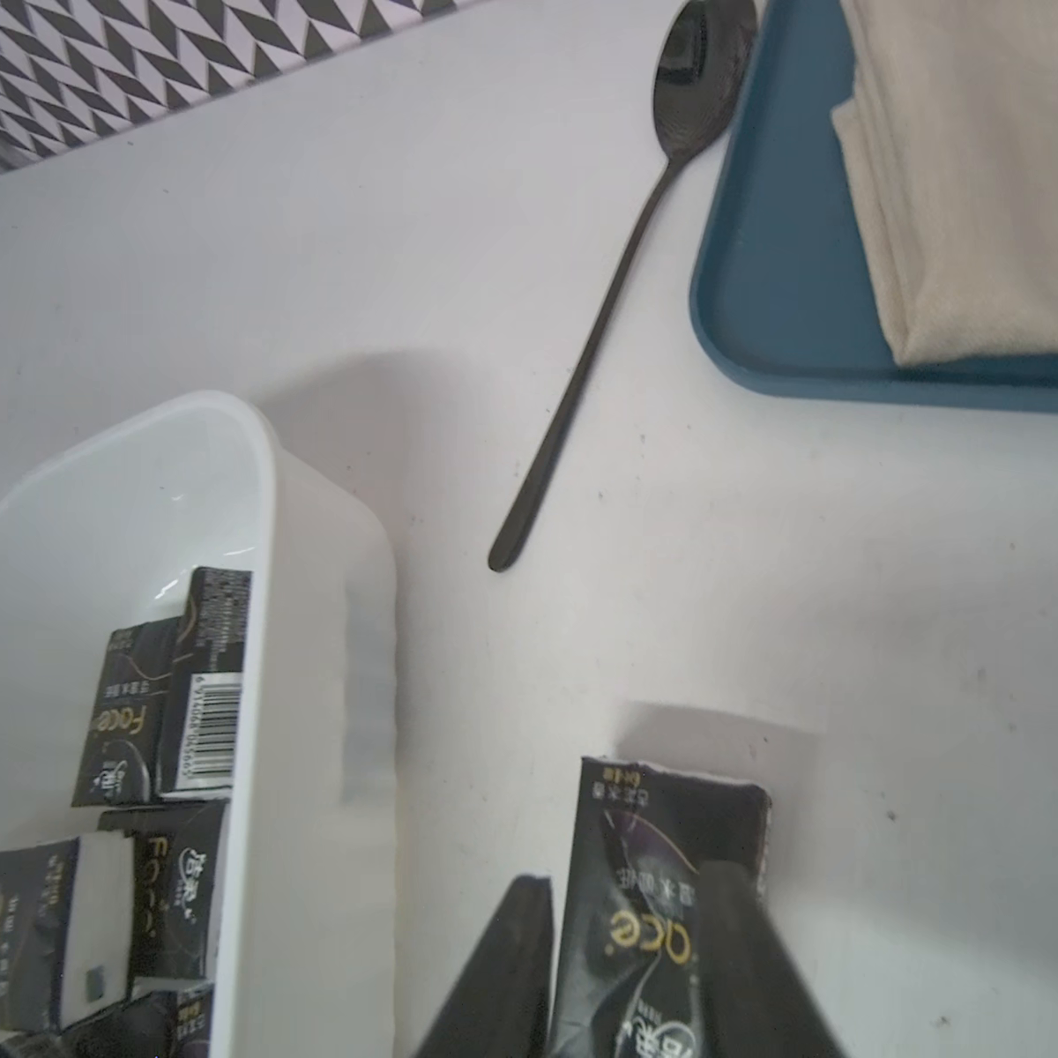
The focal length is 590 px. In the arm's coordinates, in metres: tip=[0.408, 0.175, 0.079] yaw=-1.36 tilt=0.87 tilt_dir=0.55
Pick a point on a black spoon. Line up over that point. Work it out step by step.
Black spoon: pixel (705, 53)
Where the gripper would land: (661, 854)
Gap right in the image: about 0.026 m
Gap up in the image: about 0.236 m
Image right, in the arm's axes = (cos(yaw), sin(yaw)) = (cos(-1.36), sin(-1.36)) = (0.209, -0.978)
Image up, in the arm's axes = (-sin(yaw), cos(yaw)) = (0.978, 0.209)
Move = gap right * image right + gap up * image up = 0.026 * (0.209, -0.978) + 0.236 * (0.978, 0.209) = (0.236, 0.024) m
Target = tip + move = (0.408, 0.175) + (0.236, 0.024) = (0.644, 0.199) m
Distance to move = sqrt(0.236^2 + 0.024^2) = 0.237 m
Lined up before the move (within 0.02 m)? 0.237 >= 0.02, so no
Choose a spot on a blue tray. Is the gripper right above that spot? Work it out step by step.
Blue tray: pixel (811, 317)
Where the gripper would land: (661, 854)
Gap right in the image: about 0.047 m
Gap up in the image: about 0.135 m
Image right, in the arm's axes = (cos(yaw), sin(yaw)) = (cos(-1.36), sin(-1.36)) = (0.209, -0.978)
Image up, in the arm's axes = (-sin(yaw), cos(yaw)) = (0.978, 0.209)
Move = gap right * image right + gap up * image up = 0.047 * (0.209, -0.978) + 0.135 * (0.978, 0.209) = (0.142, -0.018) m
Target = tip + move = (0.408, 0.175) + (0.142, -0.018) = (0.550, 0.157) m
Distance to move = sqrt(0.142^2 + (-0.018)^2) = 0.143 m
Lined up (within 0.02 m)? 0.143 >= 0.02, so no
